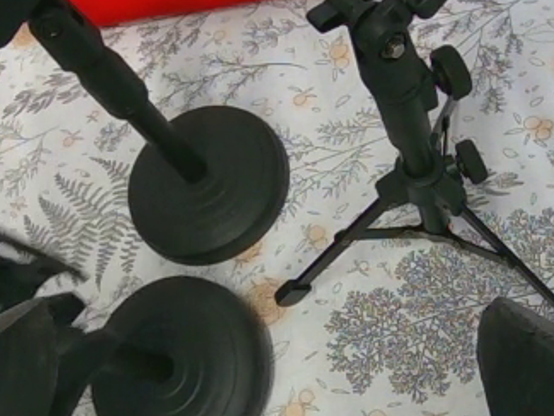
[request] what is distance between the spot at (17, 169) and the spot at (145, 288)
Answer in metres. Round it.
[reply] 0.17 m
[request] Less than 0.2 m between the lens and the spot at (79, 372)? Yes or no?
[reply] no
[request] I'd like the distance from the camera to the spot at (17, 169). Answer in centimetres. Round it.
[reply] 55 cm
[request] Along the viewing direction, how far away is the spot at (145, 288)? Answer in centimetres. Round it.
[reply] 45 cm
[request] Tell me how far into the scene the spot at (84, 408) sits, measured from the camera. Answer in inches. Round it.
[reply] 18 in
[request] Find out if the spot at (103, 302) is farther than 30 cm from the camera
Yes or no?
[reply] yes
